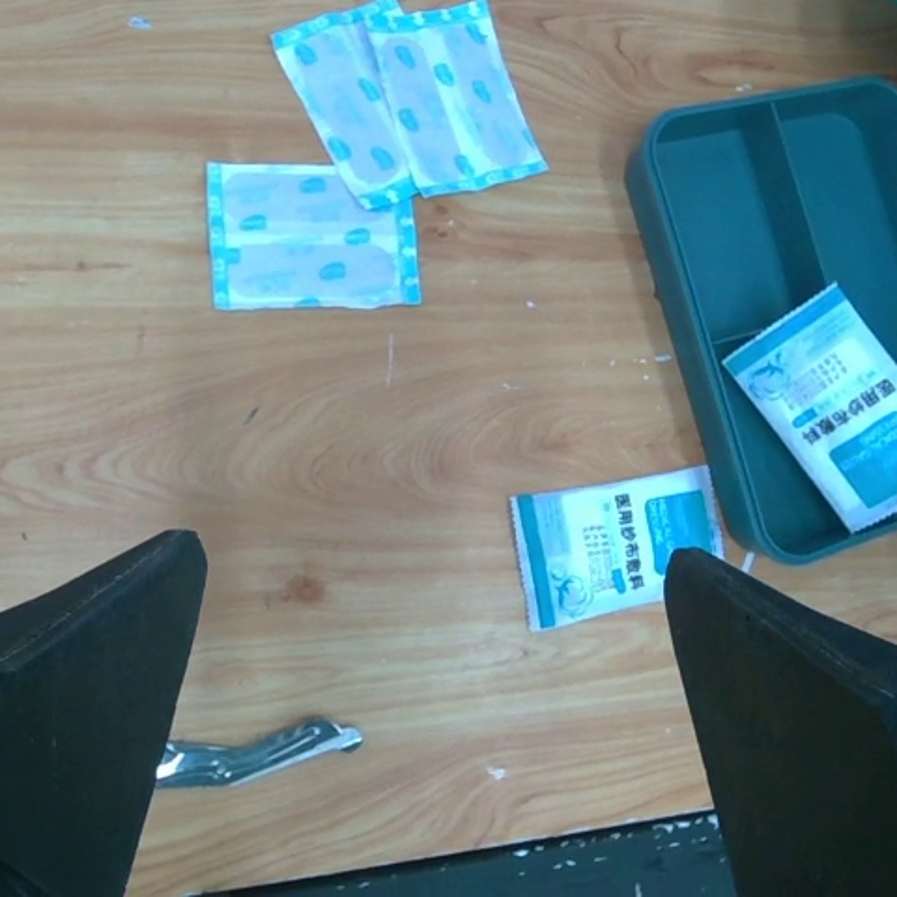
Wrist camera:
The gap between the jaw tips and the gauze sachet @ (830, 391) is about 28 centimetres.
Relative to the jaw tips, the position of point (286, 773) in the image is lower.
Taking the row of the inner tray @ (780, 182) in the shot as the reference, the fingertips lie below it.
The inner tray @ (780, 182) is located 33 centimetres from the end effector's fingertips.
